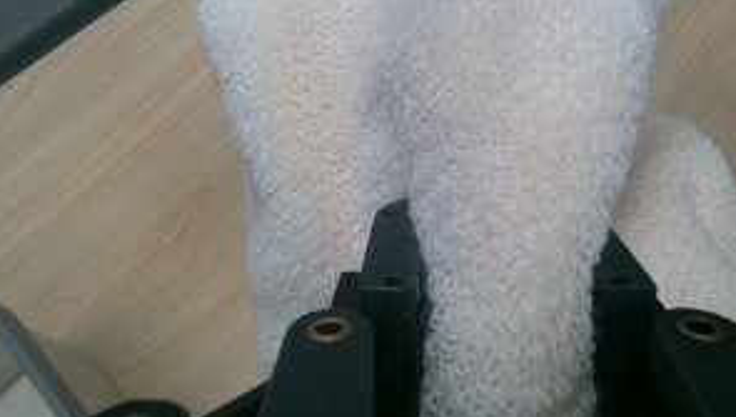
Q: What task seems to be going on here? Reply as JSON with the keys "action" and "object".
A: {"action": "gripping", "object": "cloth"}
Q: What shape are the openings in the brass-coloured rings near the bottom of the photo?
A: Round
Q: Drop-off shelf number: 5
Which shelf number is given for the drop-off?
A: Shelf 5
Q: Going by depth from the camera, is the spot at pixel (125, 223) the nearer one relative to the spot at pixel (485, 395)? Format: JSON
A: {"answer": false}
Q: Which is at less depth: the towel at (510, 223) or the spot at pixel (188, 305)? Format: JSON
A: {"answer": "towel at (510, 223)"}
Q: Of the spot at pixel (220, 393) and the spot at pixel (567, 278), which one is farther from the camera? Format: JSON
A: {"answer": "spot at pixel (220, 393)"}
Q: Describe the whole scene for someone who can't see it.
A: A close-up view shows a pale, fluffy cloth between the black jaws of a gripper. Behind it is a light surface with a wood-grain pattern. Part of a grey-edged object shows in the lower left corner, and a dark area fills the upper left corner.
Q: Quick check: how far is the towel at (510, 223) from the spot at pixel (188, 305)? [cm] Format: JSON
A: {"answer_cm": 29.0}
